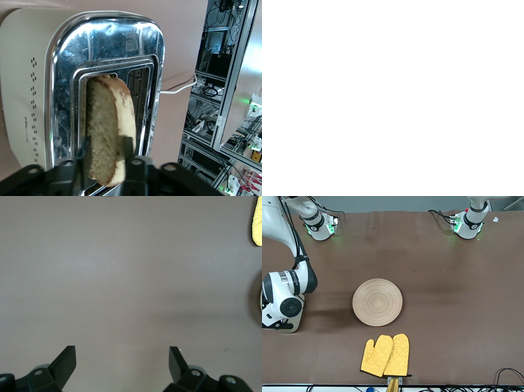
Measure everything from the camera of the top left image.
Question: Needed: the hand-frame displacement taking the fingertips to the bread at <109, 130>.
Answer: 0.1 inches to the right, then 0.6 inches up, then 0.0 inches back

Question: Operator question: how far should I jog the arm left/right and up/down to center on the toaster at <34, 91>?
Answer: 2.6 inches to the left, then 1.8 inches up

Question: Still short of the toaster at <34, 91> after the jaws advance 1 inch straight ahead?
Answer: No

